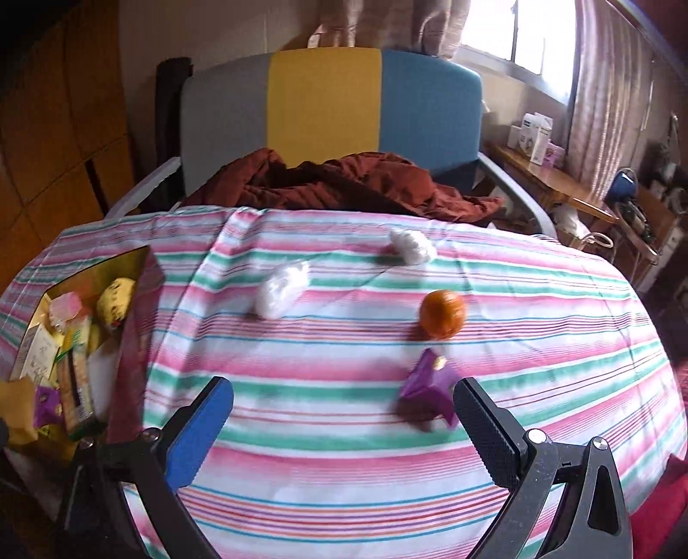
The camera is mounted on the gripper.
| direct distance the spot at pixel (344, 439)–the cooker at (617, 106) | not found |
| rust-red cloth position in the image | (344, 180) |
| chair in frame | 1 |
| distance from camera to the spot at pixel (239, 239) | 14.3 inches |
